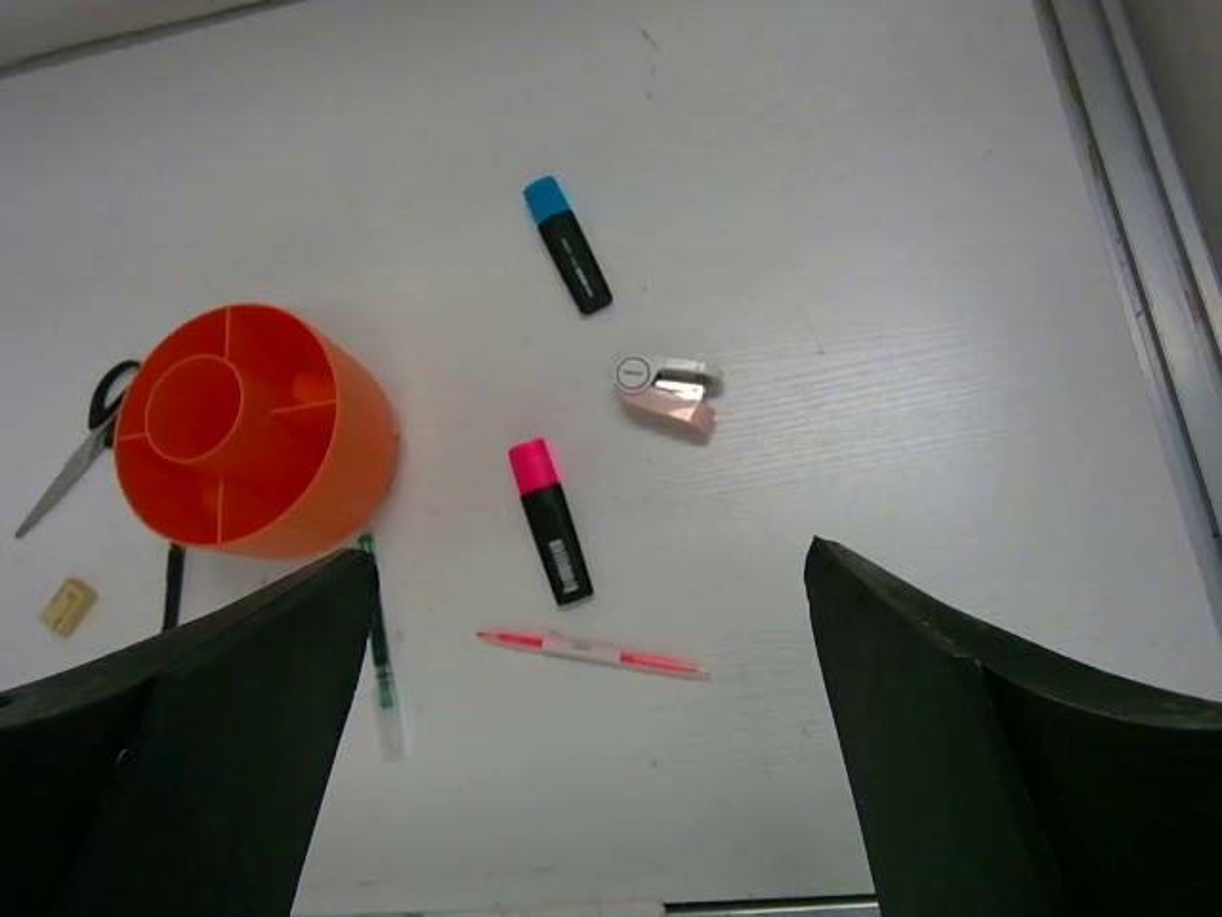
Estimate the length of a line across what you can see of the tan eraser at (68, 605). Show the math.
Physical span ≈ 3.8 cm
Edges: (52, 630), (85, 583)
Apparent span = √((85 - 52)² + (630 - 583)²) = 57 px
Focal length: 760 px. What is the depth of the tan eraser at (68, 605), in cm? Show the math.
Distance = focal length × physical span / apparent span = 760 × 3.8 / 57 = 50.7 cm
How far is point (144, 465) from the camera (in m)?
0.450
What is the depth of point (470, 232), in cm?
54.4
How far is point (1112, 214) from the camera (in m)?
0.463
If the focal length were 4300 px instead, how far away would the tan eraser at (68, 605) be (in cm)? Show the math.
Distance = focal length × physical span / apparent span = 4300 × 3.8 / 57 = 286.7 cm
